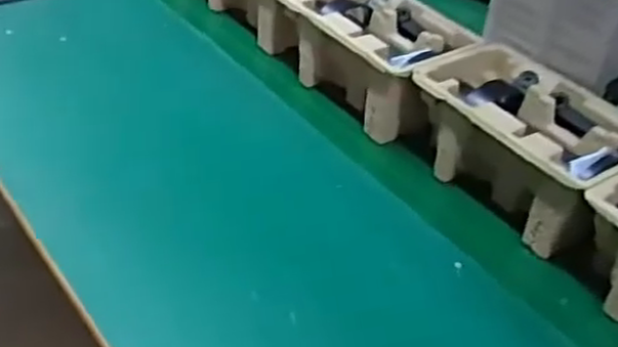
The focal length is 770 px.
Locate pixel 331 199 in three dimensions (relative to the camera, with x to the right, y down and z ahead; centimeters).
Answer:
(2.4, 2.9, 86.3)

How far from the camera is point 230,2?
3.615 feet

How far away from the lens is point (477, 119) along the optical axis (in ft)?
2.615

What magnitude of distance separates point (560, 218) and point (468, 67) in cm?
20.2

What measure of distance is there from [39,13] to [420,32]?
0.519 m

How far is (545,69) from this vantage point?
902 mm

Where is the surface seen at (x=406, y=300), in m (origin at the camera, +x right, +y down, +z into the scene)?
(0.100, 0.132, 0.805)

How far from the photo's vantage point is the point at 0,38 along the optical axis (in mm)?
996

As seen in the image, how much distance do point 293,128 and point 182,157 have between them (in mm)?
159

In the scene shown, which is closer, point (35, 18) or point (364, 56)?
point (364, 56)

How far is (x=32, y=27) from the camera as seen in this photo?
101.1 cm

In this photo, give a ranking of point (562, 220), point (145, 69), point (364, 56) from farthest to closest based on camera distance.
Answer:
point (145, 69) > point (364, 56) > point (562, 220)

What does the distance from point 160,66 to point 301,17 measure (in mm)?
191

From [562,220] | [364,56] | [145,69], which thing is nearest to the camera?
[562,220]

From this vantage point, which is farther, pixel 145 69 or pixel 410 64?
pixel 145 69

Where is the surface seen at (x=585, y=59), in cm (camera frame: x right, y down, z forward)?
(30.3, -12.5, 87.7)

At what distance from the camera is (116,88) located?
990mm

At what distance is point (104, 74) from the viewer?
0.994m

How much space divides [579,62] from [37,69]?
67.0cm

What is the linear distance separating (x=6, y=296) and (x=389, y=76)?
95.1 cm

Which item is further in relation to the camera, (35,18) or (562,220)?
(35,18)

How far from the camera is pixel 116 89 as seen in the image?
0.989m

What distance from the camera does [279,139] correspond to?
90.4 cm
